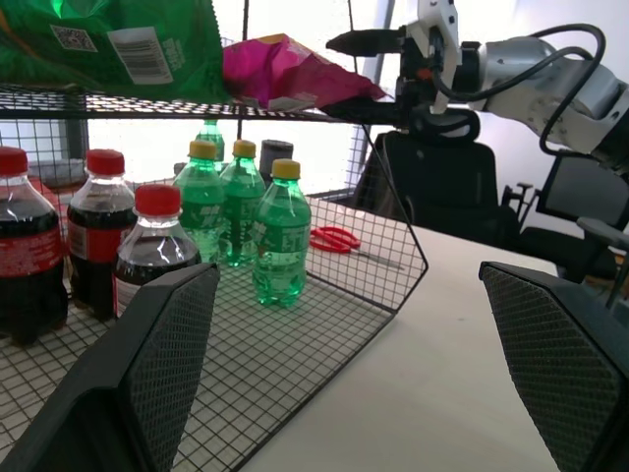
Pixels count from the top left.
**Camera distance of the spot at (386, 95)?
(a) 10.6 cm
(b) 34.4 cm
(c) 19.1 cm**
(b) 34.4 cm

**Let me know how far beyond the spot at (39, 90) the spot at (599, 111) sits along the viewing direction.
(a) 25.8 cm
(b) 9.4 cm
(c) 18.4 cm
(d) 13.2 cm**
(b) 9.4 cm

**In three-dimensional space, how far apart are the spot at (386, 95) and the spot at (583, 431)?
(a) 21.5 cm
(b) 32.3 cm**
(b) 32.3 cm

**If you measured straight from the spot at (575, 443) to the spot at (599, 111) with a ruler, what would you get?
(a) 72.8 cm
(b) 34.7 cm
(c) 50.2 cm**
(b) 34.7 cm

**The spot at (381, 327) is how far from the spot at (39, 90)?
(a) 23.0 cm
(b) 35.3 cm**
(b) 35.3 cm

**Give me the depth of the spot at (575, 443).
(a) 6.7 cm
(b) 12.9 cm**
(a) 6.7 cm

**Hey, which is nearer the camera, the spot at (583, 431) or the spot at (381, 327)?
(a) the spot at (583, 431)
(b) the spot at (381, 327)**
(a) the spot at (583, 431)

**How far away does the spot at (160, 406) sit from the point where this was shot?
(a) 4.2 cm
(b) 6.7 cm**
(b) 6.7 cm

